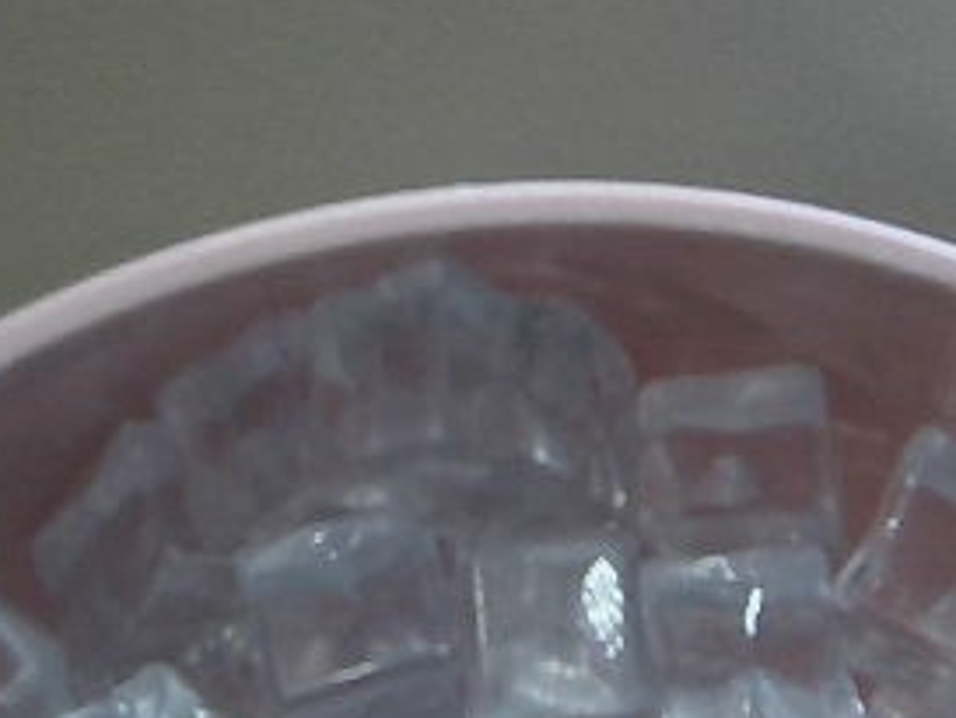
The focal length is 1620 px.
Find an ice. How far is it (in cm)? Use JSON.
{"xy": [730, 453], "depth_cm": 18.4}
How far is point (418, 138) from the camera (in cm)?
23.2
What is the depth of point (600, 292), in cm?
17.0
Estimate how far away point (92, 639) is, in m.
0.186
